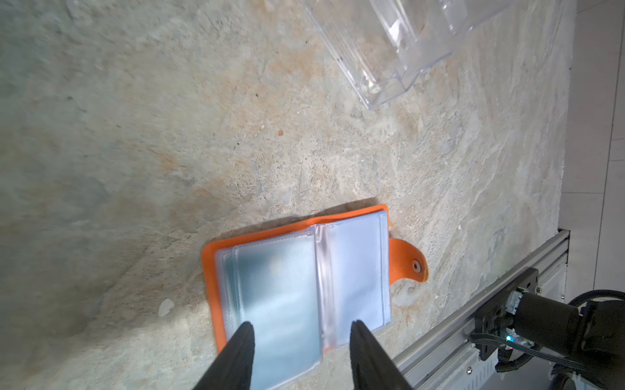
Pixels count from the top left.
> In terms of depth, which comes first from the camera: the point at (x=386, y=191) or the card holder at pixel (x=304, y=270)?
the card holder at pixel (x=304, y=270)
